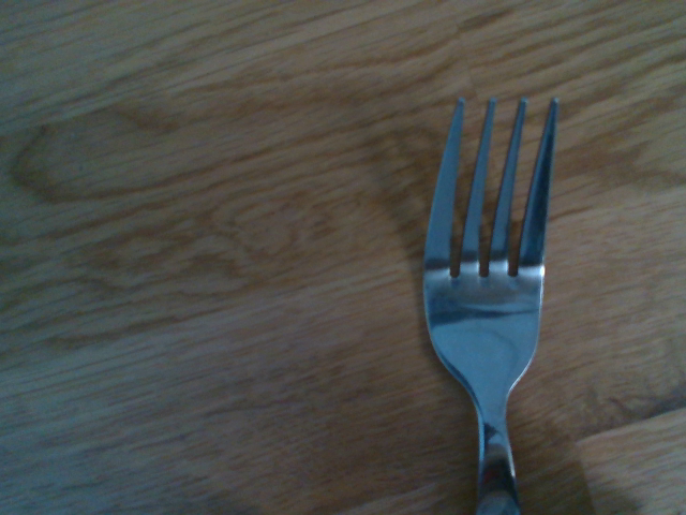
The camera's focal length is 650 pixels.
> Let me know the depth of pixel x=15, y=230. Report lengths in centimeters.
14.7 centimeters.
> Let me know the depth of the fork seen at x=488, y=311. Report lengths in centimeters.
14.9 centimeters.
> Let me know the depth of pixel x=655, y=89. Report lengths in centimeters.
15.7 centimeters.
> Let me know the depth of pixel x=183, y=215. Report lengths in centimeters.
14.9 centimeters.
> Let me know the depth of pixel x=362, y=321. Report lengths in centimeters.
15.0 centimeters.
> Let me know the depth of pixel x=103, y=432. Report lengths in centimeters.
14.6 centimeters.
